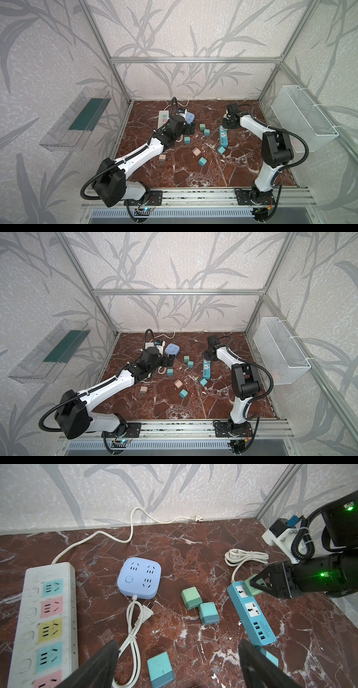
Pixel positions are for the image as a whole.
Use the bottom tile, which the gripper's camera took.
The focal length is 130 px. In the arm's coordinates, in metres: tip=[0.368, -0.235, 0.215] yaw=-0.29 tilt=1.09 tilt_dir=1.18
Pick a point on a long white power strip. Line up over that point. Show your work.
Long white power strip: pixel (46, 619)
Spot straight below the gripper: (158, 661)
Gap right in the picture: about -0.212 m
Gap up in the picture: about 0.061 m
Picture right, in the arm's axes = (cos(yaw), sin(yaw)) = (cos(-0.29), sin(-0.29)) = (0.958, -0.286)
Picture up, in the arm's axes = (-sin(yaw), cos(yaw)) = (0.286, 0.958)
Move = gap right * picture right + gap up * picture up = -0.212 * (0.958, -0.286) + 0.061 * (0.286, 0.958) = (-0.186, 0.119) m
Target = tip + move = (0.368, -0.235) + (-0.186, 0.119) = (0.182, -0.116) m
Distance to move = sqrt((-0.186)^2 + 0.119^2) = 0.221 m
Lined up to begin with (within 0.02 m)? 0.221 >= 0.02, so no
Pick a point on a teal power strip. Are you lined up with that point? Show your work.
Teal power strip: pixel (251, 613)
Spot straight below the gripper: (158, 661)
Gap right in the picture: about 0.232 m
Gap up in the picture: about 0.100 m
Picture right, in the arm's axes = (cos(yaw), sin(yaw)) = (cos(-0.29), sin(-0.29)) = (0.958, -0.286)
Picture up, in the arm's axes = (-sin(yaw), cos(yaw)) = (0.286, 0.958)
Move = gap right * picture right + gap up * picture up = 0.232 * (0.958, -0.286) + 0.100 * (0.286, 0.958) = (0.251, 0.029) m
Target = tip + move = (0.368, -0.235) + (0.251, 0.029) = (0.619, -0.206) m
Distance to move = sqrt(0.251^2 + 0.029^2) = 0.253 m
Lined up (within 0.02 m)? 0.253 >= 0.02, so no
